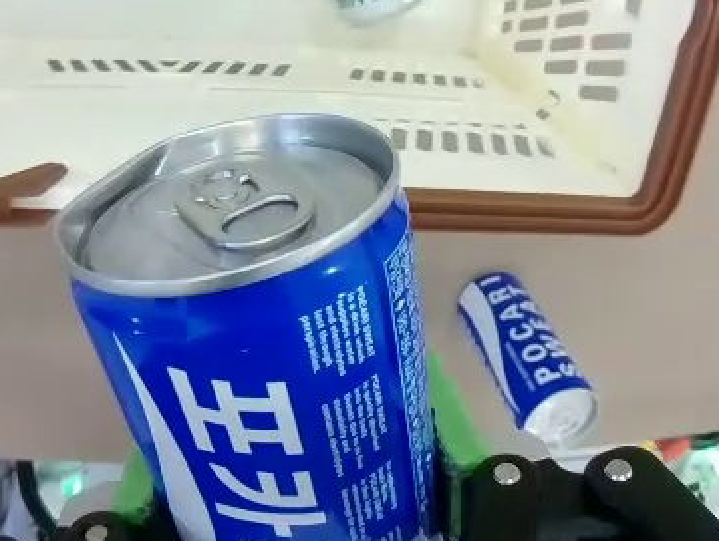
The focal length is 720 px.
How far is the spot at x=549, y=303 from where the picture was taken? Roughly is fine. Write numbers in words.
fifty-five centimetres
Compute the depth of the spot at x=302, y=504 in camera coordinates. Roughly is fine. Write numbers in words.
ten centimetres
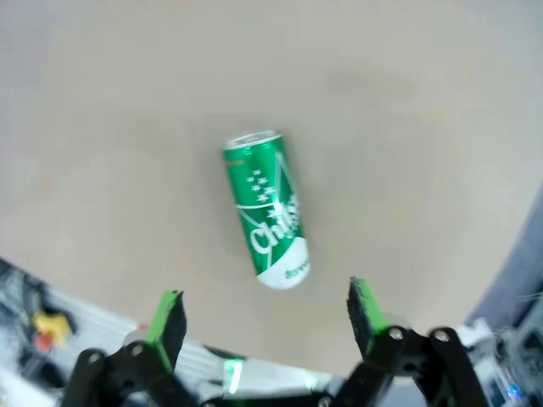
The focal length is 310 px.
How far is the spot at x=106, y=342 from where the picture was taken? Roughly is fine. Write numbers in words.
fifty-eight centimetres
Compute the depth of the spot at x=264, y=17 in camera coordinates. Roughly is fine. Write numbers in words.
twenty-three centimetres
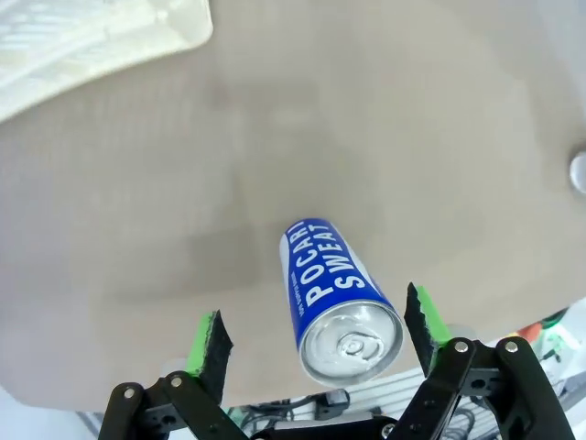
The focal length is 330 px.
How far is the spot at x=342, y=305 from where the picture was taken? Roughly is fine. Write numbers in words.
fourteen centimetres
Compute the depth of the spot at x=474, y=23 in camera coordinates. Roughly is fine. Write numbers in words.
twenty-three centimetres
